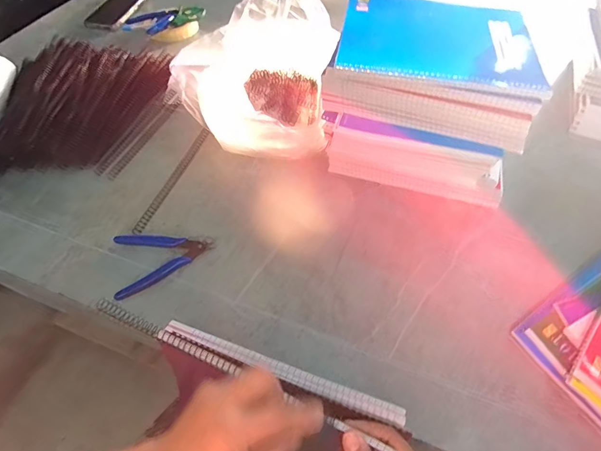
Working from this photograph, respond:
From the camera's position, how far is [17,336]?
4.693 ft

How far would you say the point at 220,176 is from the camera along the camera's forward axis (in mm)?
567

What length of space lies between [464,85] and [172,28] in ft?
2.151

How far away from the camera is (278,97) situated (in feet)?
2.136

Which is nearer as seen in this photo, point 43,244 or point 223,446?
point 223,446

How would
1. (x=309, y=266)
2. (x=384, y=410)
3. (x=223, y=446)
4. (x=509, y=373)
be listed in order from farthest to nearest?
1. (x=309, y=266)
2. (x=509, y=373)
3. (x=384, y=410)
4. (x=223, y=446)

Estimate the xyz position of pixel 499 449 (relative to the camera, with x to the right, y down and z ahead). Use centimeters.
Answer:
(19.4, 21.7, 36.3)

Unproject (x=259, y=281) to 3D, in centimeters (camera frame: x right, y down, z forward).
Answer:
(-5.0, 6.9, 46.9)

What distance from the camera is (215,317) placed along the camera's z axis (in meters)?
0.446

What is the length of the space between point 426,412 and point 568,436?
0.138 m

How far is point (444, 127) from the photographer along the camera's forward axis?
1.439 feet

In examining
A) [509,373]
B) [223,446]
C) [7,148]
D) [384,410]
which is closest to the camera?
[223,446]

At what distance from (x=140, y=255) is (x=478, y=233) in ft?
1.479

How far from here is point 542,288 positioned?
1.460 ft

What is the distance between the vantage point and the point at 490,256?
477 mm

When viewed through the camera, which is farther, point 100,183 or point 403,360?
point 100,183

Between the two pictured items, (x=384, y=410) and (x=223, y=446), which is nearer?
(x=223, y=446)

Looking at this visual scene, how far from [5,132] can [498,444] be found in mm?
740

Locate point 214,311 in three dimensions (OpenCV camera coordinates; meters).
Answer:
(-0.100, 0.100, 0.450)

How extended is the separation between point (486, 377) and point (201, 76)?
1.815ft

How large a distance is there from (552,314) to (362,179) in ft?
0.970

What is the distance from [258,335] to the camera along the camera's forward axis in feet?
1.420

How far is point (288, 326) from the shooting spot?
0.438 metres
